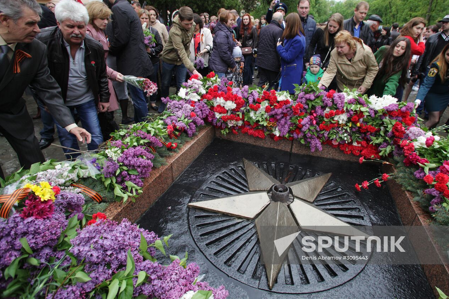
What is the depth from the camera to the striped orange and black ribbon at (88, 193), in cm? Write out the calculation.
Opposite edges: (73, 183), (101, 201)
Physical size across the line of sight ≈ 25.0 cm
Apparent size = √((101 − 73)² + (201 − 183)²) = 33 px
Focal length ≈ 250 px
Depth = focal length × physical size / apparent size = 250 × 25.0 / 33 = 189.4 cm
